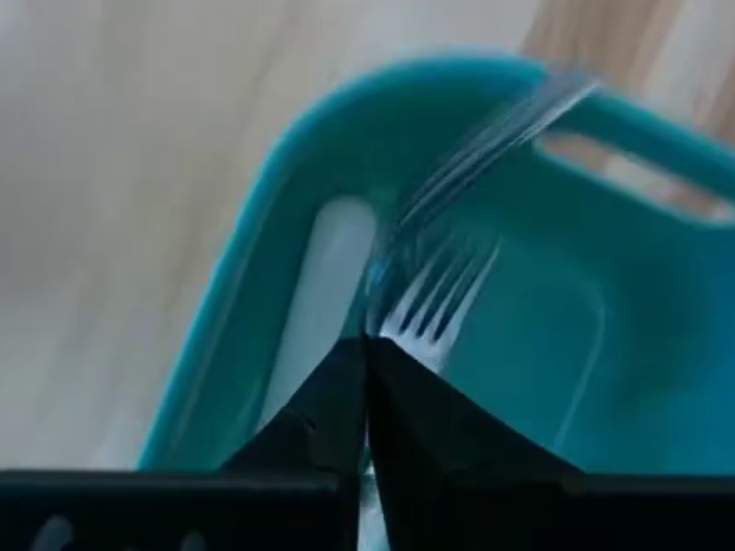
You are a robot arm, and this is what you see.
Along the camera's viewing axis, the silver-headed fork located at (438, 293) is 6.6 in out.
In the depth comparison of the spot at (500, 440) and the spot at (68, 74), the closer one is the spot at (500, 440).
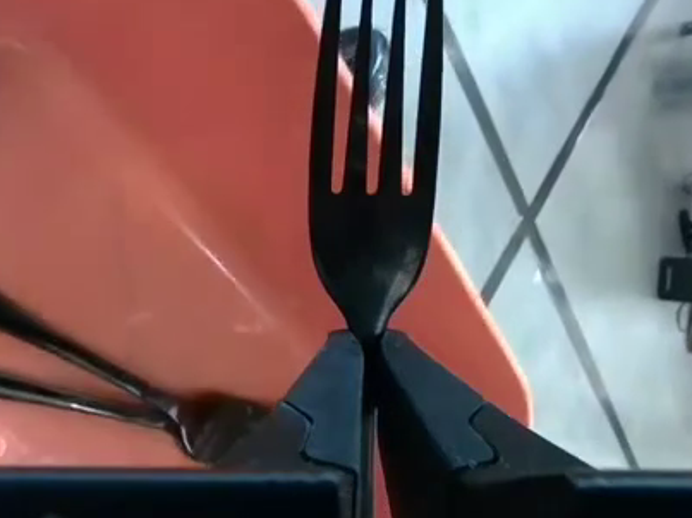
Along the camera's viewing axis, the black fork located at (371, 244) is 4.1 in out.
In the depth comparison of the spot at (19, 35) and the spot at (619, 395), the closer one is the spot at (19, 35).
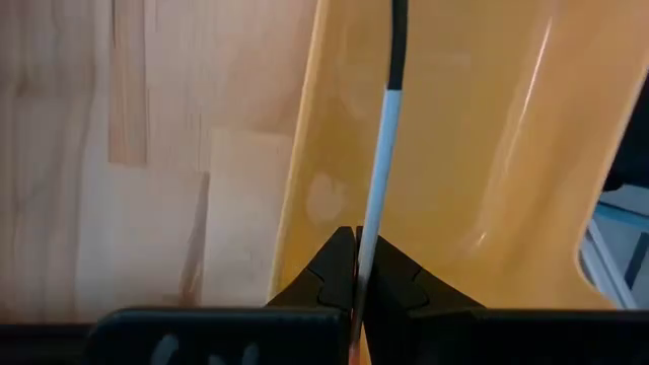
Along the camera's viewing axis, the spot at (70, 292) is 6.2 in out.
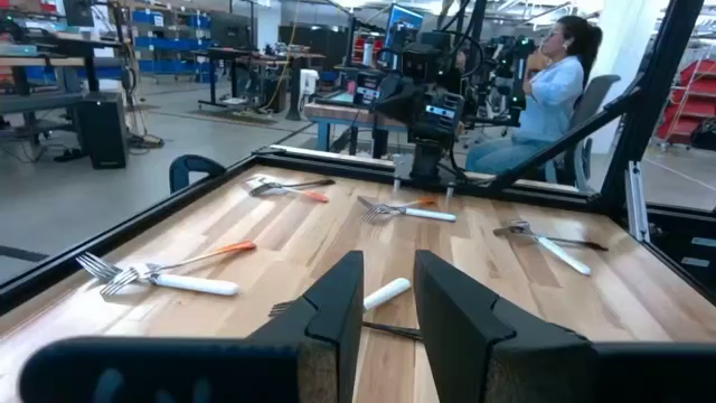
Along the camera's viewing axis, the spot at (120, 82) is 157.5 in out.
